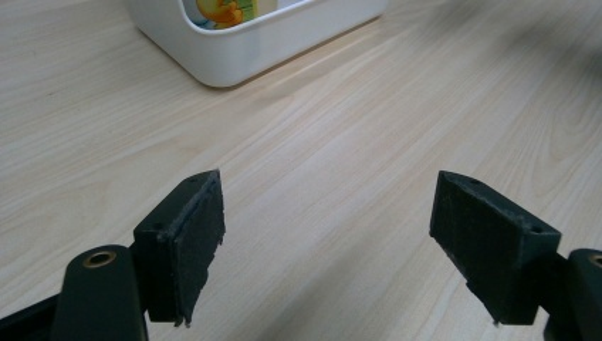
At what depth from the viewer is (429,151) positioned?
0.213 metres

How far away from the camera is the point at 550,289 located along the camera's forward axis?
6.6cm

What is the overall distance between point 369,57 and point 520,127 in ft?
0.432

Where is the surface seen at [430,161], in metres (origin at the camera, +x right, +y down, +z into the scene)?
(0.087, -0.006, 0.207)

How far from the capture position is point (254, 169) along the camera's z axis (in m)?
0.189

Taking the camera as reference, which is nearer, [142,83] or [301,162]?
[301,162]

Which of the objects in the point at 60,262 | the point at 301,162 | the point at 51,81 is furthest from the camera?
the point at 51,81

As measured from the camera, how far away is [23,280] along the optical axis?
0.141 metres

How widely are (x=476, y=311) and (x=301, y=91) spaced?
0.583 feet

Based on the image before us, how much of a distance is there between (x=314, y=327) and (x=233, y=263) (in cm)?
5.0

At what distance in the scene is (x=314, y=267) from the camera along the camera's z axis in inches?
6.23

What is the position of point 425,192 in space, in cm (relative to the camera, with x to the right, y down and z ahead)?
(7.7, 1.4, 19.2)

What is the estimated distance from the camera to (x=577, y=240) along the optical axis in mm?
182

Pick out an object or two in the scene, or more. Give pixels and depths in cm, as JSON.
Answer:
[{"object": "bin", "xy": [234, 58], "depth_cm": 20.3}]

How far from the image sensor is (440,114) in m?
0.236

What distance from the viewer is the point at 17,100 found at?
20.3cm

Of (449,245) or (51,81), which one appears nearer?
(449,245)

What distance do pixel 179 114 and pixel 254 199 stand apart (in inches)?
3.35
